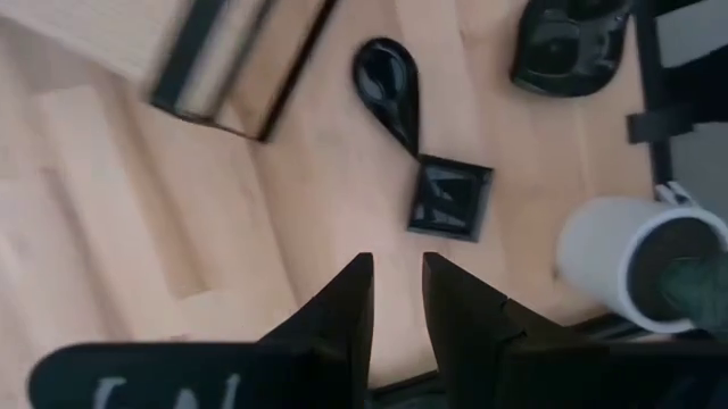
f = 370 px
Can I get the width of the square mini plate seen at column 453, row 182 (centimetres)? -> Looks like 6.0 cm.
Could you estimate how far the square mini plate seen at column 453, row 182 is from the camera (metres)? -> 0.297 m, roughly.
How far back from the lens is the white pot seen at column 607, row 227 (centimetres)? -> Somewhere near 27.7 cm.
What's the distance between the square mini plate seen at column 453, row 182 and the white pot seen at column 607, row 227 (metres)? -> That's roughly 0.120 m.
